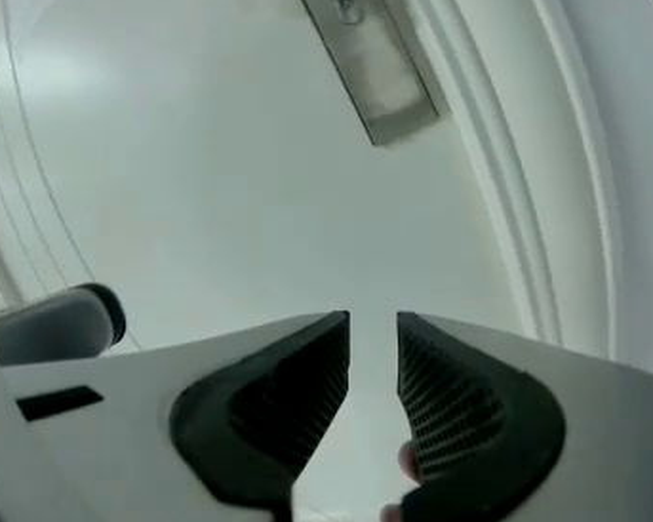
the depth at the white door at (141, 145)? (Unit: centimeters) 28.2 centimeters.
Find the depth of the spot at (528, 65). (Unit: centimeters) 16.2 centimeters.
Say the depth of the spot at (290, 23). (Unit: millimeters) 208 millimeters.
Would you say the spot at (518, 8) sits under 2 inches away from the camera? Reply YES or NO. NO.
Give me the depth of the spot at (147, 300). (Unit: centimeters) 37.8 centimeters.
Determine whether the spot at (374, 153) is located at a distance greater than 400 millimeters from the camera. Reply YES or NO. NO.
